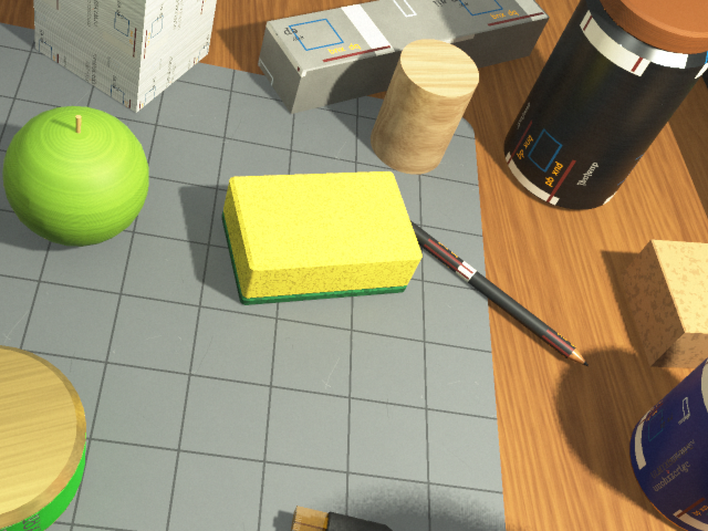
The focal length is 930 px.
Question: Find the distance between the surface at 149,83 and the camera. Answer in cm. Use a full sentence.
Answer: The surface at 149,83 lies at roughly 54.1 centimetres from the camera.

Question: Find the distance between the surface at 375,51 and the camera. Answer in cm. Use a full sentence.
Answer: The surface at 375,51 lies at roughly 57.7 centimetres from the camera.

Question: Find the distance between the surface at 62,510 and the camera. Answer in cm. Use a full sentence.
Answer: The surface at 62,510 lies at roughly 39.4 centimetres from the camera.

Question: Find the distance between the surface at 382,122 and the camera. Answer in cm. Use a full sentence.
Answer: The surface at 382,122 lies at roughly 56.1 centimetres from the camera.

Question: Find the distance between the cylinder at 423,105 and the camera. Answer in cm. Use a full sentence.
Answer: The cylinder at 423,105 lies at roughly 52.9 centimetres from the camera.

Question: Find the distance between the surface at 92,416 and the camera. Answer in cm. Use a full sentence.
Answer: The surface at 92,416 lies at roughly 43.1 centimetres from the camera.

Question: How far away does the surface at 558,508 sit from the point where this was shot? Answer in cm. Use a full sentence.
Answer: The z-distance from the camera to the surface at 558,508 is 46.7 centimetres.

